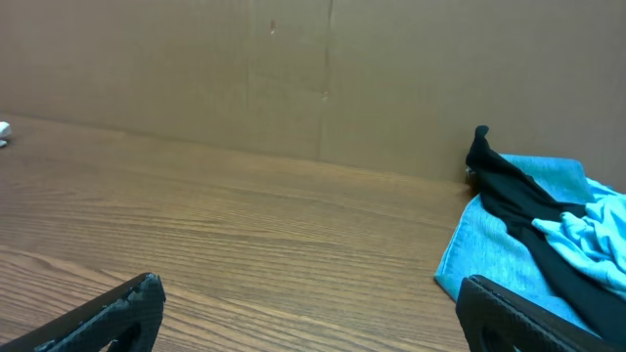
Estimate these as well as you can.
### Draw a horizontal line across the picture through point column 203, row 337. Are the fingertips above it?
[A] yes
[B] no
A

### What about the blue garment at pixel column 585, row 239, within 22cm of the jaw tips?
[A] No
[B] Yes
A

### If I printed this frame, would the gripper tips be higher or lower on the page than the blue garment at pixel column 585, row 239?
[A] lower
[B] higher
A

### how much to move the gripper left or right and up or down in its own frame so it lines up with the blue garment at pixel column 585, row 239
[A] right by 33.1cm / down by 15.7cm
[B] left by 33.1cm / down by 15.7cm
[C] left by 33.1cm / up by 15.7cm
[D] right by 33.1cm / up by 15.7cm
A

